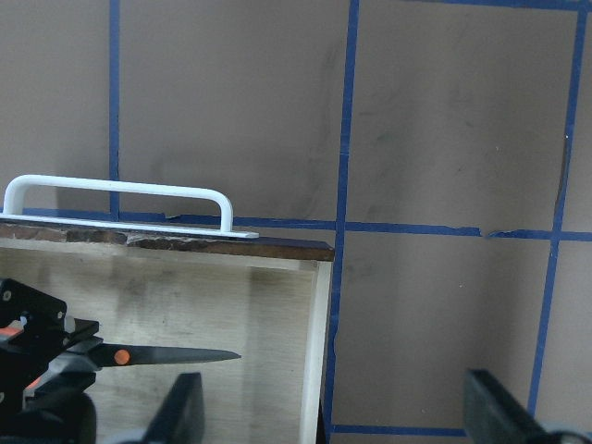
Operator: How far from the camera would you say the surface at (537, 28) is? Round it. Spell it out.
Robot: Forty-four centimetres.
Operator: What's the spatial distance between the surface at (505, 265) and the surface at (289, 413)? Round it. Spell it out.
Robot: Twenty-nine centimetres.
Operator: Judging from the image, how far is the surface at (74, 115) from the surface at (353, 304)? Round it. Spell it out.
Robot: Thirty-six centimetres.
